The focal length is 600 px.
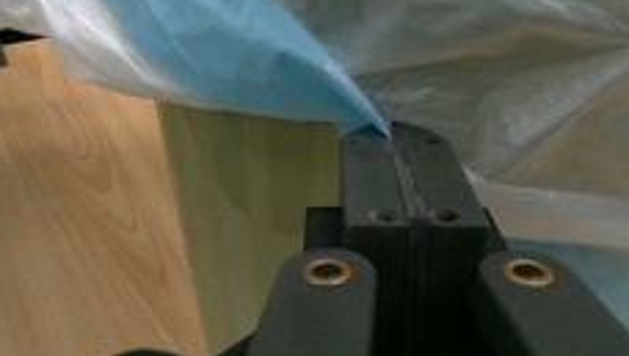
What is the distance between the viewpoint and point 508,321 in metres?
0.063

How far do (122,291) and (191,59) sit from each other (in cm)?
20.8

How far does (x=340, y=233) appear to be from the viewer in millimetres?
87

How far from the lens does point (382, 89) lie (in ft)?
0.338

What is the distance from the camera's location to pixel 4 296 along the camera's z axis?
0.279 m

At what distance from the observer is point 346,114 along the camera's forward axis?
10.5 cm

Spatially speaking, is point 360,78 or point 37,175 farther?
point 37,175

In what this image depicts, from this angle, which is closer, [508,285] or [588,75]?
[508,285]

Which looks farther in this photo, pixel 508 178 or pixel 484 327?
pixel 508 178

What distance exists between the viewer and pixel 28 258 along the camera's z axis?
29.9 cm

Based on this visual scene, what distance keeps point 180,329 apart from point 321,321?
0.220 metres

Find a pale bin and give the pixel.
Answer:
(246, 183)

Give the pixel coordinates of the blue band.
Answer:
[211, 28]

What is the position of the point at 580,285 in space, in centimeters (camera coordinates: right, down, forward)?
(3.0, 1.2, 6.7)

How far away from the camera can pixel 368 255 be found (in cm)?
7.9

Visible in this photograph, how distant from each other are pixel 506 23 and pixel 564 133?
0.071ft

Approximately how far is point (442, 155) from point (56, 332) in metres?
0.225

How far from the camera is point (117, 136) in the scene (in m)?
0.386

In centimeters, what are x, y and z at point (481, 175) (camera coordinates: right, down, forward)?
(2.9, -0.1, 10.3)
